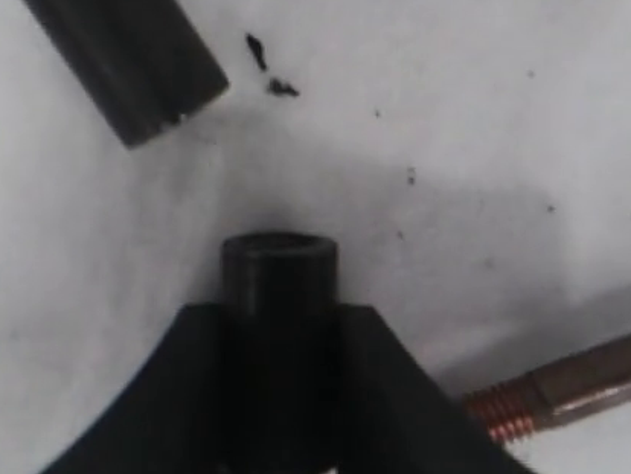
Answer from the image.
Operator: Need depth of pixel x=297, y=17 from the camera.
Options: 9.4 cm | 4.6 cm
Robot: 9.4 cm
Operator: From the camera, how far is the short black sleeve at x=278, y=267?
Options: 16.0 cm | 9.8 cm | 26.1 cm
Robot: 9.8 cm
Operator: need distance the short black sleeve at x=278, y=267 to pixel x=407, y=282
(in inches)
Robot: 0.8 in.
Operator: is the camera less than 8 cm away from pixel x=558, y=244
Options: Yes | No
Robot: No
